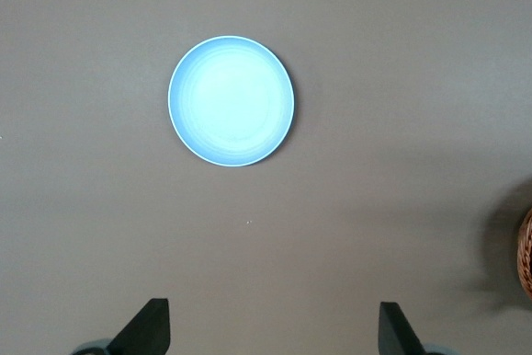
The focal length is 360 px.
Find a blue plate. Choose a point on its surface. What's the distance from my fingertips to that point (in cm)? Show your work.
Where the fingertips would meet: pixel (274, 322), depth ≈ 16.4 cm
Blue plate: pixel (232, 92), depth ≈ 56.4 cm
Forward = object depth - fingertip depth = 56.4 - 16.4 = 40.0 cm
Right of the fingertips ≈ -9.3 cm
Down from the fingertips ≈ -21.3 cm
Distance = √(forward² + right² + down²) = √(40.0² + (-9.3)² + (-21.3)²) = 46.3 cm
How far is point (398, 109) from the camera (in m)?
0.564
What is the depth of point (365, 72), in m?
0.556
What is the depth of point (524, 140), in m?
0.562
